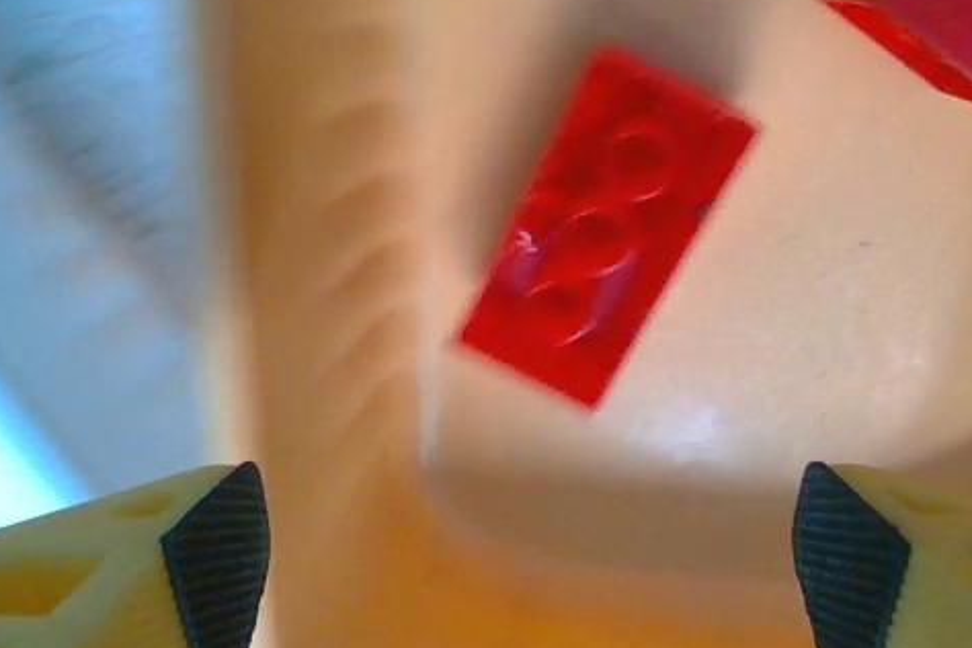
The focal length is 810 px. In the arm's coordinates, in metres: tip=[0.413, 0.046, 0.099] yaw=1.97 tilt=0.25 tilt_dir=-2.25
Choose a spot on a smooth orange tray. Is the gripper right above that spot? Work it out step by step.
Smooth orange tray: pixel (329, 115)
Going straight down, the gripper lands at: (566, 314)
Error right in the image ≈ -0.041 m
Error up in the image ≈ 0.038 m
Image right, in the arm's axes = (cos(yaw), sin(yaw)) = (cos(1.97), sin(1.97)) = (-0.389, 0.921)
Image up, in the arm's axes = (-sin(yaw), cos(yaw)) = (-0.921, -0.389)
Move = error right * image right + error up * image up = -0.041 * (-0.389, 0.921) + 0.038 * (-0.921, -0.389) = (-0.019, -0.053) m
Goal = tip + move = (0.413, 0.046) + (-0.019, -0.053) = (0.394, -0.007) m
Distance to move = sqrt((-0.019)^2 + (-0.053)^2) = 0.056 m
Lined up (within 0.02 m)? 0.056 >= 0.02, so no
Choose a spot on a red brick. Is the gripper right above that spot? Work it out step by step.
Red brick: pixel (608, 224)
Going straight down, the gripper lands at: (566, 314)
Error right in the image ≈ 0.006 m
Error up in the image ≈ 0.018 m
Image right, in the arm's axes = (cos(yaw), sin(yaw)) = (cos(1.97), sin(1.97)) = (-0.389, 0.921)
Image up, in the arm's axes = (-sin(yaw), cos(yaw)) = (-0.921, -0.389)
Move = error right * image right + error up * image up = 0.006 * (-0.389, 0.921) + 0.018 * (-0.921, -0.389) = (-0.019, -0.001) m
Goal = tip + move = (0.413, 0.046) + (-0.019, -0.001) = (0.394, 0.045) m
Distance to move = sqrt((-0.019)^2 + (-0.001)^2) = 0.019 m
Lined up (within 0.02 m)? 0.019 < 0.02, so yes
